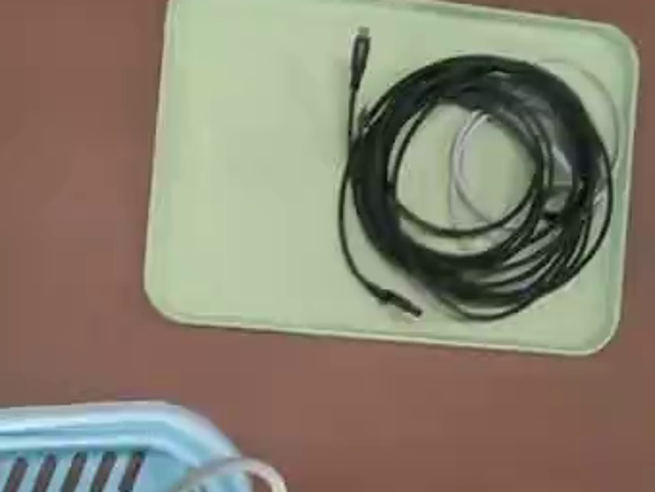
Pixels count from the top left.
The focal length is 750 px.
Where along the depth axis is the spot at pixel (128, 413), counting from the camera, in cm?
Approx. 37.4 cm

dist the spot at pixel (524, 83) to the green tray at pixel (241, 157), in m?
Approx. 0.229 m

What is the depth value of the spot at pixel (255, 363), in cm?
Approx. 56.5 cm

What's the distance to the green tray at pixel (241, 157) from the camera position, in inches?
Approx. 22.7 in

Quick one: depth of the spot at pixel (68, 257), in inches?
Approx. 21.4 in

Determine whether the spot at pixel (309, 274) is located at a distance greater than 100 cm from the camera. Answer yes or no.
No

